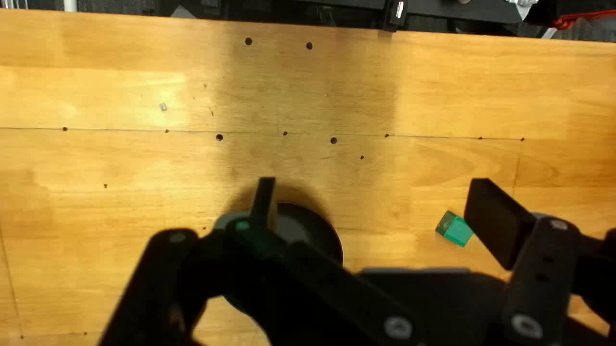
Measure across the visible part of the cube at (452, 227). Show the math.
True size ≈ 5.0 cm
Opposite edges: (440, 220), (470, 238)
Size in pixels = √((470 - 440)² + (238 - 220)²) = 35 px
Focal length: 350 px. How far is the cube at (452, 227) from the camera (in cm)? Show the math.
Depth = focal length · true size / size in pixels = 350 · 5.0 / 35 = 50.0 cm
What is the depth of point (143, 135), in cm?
47.7
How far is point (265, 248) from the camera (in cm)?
9.8
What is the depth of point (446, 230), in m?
0.53
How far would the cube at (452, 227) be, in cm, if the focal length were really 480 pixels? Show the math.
Depth = focal length · true size / size in pixels = 480 · 5.0 / 35 = 68.6 cm
